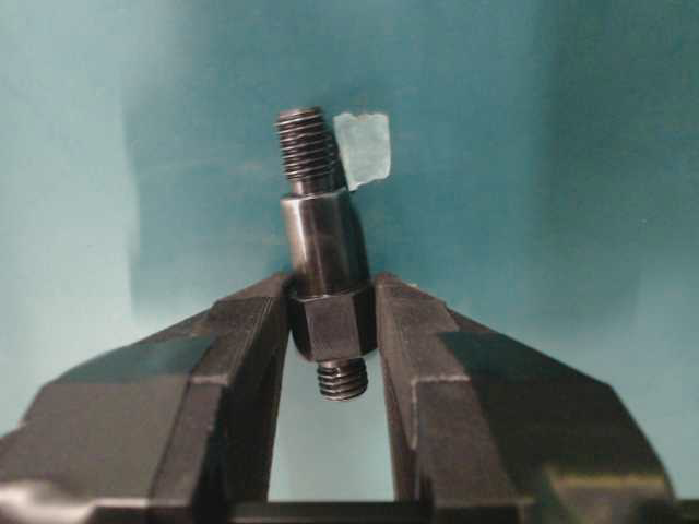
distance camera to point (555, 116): 0.152 metres.
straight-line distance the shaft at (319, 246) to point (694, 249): 0.085 metres.
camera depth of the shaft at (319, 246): 0.159 metres.
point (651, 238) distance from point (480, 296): 0.040 metres.
